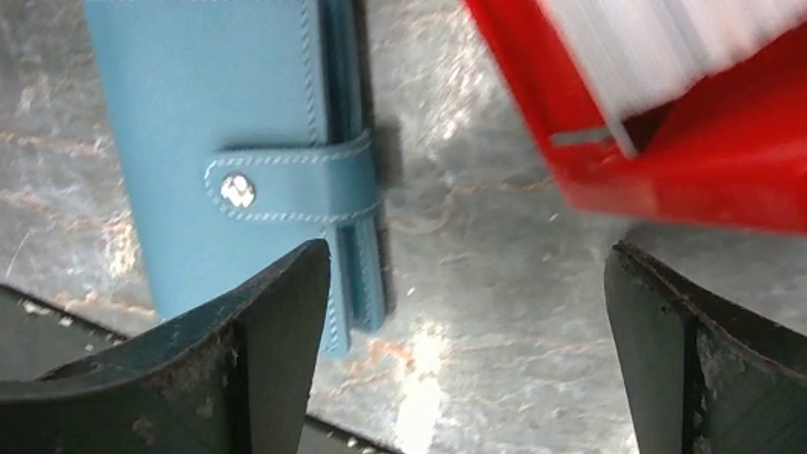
How far should I advance the hand so its fingertips are level with the card holder at (232,76)? A rough figure will do. 4 cm
Operator question: is the card holder at (232,76) to the gripper's left in this view? Yes or no? yes
